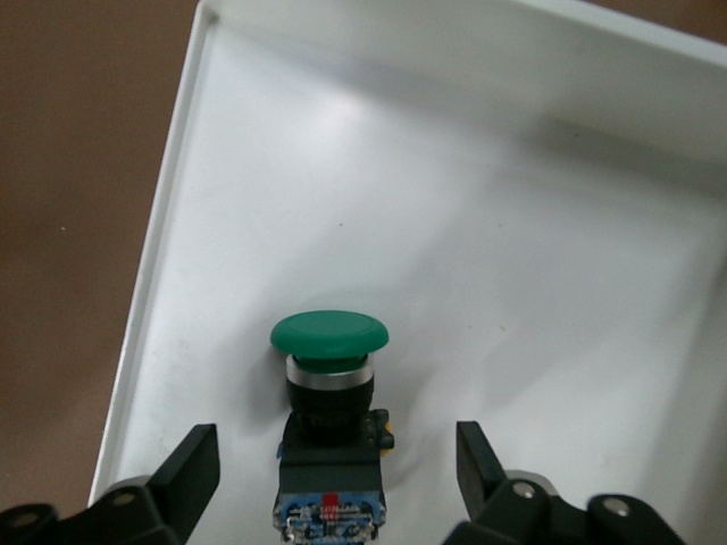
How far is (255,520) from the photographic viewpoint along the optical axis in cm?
17.6

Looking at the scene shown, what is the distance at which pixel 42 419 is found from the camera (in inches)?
9.57

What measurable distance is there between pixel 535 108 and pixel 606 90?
0.098 feet

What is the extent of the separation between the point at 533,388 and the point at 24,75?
11.22 inches

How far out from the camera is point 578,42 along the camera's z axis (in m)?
0.112

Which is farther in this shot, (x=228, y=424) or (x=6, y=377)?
(x=6, y=377)

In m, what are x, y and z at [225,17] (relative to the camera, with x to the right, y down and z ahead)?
(-0.048, -0.088, 0.149)

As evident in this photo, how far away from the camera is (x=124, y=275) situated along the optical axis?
237 millimetres

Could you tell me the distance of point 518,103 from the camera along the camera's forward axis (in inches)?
6.33

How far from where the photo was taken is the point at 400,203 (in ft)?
0.536

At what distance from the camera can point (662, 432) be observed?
175 millimetres

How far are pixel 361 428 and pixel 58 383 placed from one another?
19.3cm

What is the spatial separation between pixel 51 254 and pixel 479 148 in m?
0.225

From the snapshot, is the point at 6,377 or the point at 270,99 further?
the point at 6,377

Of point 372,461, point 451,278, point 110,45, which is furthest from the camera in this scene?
point 110,45

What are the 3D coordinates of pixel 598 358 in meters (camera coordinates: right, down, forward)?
(0.092, 0.033, 0.174)

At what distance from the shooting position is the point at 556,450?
0.177 m

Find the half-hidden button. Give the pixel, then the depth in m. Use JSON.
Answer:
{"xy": [329, 386], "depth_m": 0.139}
